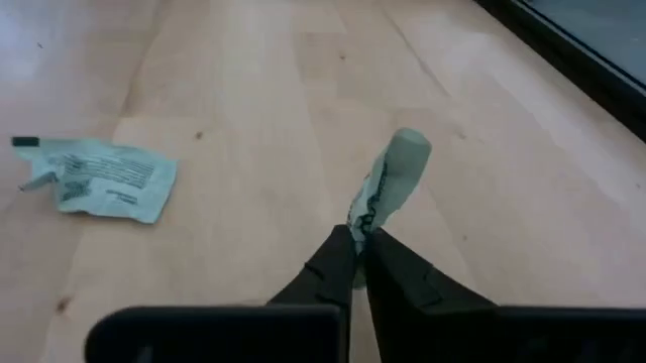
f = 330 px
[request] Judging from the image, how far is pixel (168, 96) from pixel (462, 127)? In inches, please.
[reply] Around 6.5 in, point to point.
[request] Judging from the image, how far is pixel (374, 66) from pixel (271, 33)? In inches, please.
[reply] Around 3.1 in, point to point.
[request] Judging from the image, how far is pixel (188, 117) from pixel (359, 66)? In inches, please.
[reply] Around 4.6 in, point to point.
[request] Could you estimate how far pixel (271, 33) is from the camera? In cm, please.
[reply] It's 23.3 cm away.
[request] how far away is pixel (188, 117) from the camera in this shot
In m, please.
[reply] 0.163 m or so.
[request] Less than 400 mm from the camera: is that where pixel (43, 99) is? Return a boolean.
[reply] true
